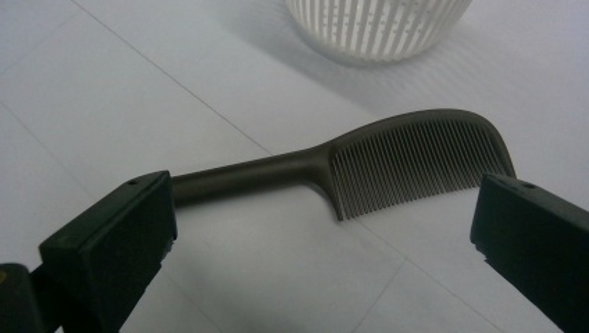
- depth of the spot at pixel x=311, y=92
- The spot at pixel x=311, y=92 sits about 0.200 meters away.
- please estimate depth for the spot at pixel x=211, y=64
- It's roughly 0.214 meters from the lens.
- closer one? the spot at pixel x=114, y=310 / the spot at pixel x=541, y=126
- The closer one is the spot at pixel x=114, y=310.
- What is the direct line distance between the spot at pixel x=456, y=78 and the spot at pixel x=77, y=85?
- Roughly 0.264 meters in a straight line.
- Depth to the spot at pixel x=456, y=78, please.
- It's about 0.195 meters away.
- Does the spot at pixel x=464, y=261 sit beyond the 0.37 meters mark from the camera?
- No.
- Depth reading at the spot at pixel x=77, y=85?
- It's about 0.218 meters away.
